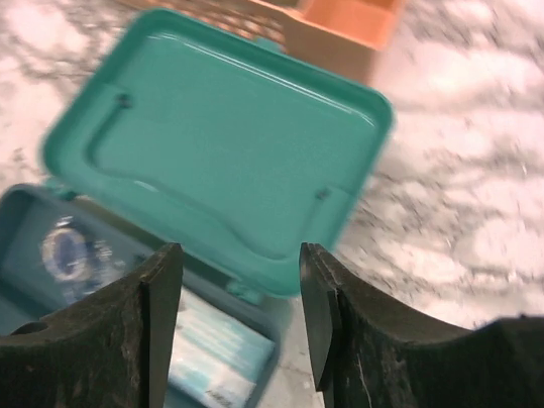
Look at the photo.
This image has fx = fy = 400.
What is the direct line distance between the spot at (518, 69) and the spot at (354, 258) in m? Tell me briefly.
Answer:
0.216 m or so.
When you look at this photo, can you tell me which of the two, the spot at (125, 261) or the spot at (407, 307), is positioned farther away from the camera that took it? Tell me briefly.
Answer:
The spot at (125, 261) sits farther back.
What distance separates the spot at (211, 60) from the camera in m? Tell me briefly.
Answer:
Maybe 0.309 m.
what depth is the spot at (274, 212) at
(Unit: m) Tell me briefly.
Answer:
The depth is 0.274 m.
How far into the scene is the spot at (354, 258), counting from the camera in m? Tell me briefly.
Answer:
About 0.348 m.
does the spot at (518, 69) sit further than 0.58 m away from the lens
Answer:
No
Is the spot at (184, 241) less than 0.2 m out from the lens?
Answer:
No
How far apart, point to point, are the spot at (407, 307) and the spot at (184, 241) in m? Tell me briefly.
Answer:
Roughly 0.191 m.
